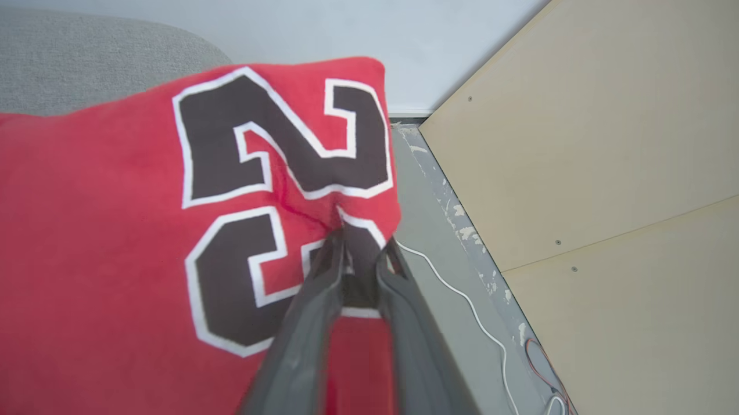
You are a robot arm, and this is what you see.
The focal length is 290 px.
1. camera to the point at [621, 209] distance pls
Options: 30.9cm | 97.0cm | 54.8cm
54.8cm
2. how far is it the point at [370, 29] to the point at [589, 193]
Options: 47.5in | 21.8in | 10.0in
21.8in
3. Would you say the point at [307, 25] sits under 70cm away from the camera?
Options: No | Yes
Yes
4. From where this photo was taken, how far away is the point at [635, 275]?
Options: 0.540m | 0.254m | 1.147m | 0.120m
0.540m
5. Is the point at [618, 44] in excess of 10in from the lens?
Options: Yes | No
Yes
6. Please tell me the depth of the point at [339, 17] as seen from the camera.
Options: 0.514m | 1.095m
0.514m
